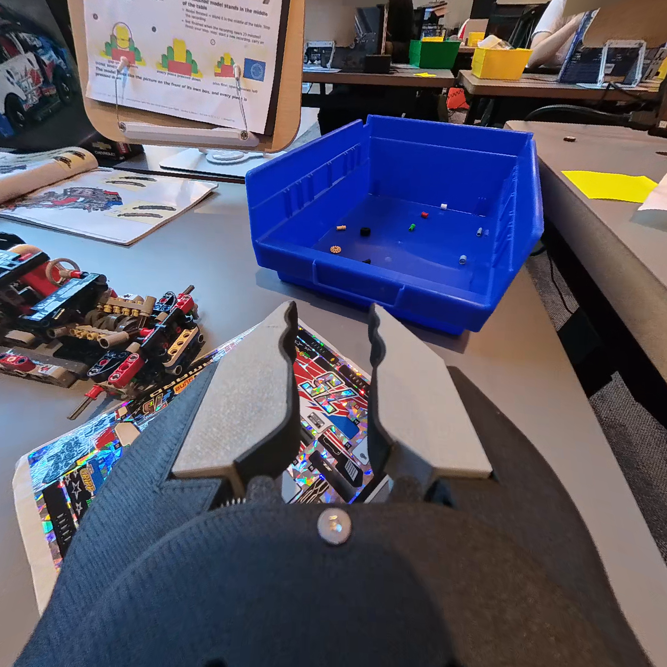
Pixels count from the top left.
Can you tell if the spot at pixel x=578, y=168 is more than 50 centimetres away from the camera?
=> Nope.
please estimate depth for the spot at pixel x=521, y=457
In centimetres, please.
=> 6.6 centimetres.
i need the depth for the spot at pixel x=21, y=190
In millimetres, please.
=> 412 millimetres.
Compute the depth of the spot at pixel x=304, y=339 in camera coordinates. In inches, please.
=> 9.4 inches.
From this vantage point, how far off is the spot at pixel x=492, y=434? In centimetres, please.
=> 7.1 centimetres.
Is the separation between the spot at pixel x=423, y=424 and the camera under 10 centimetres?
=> Yep.
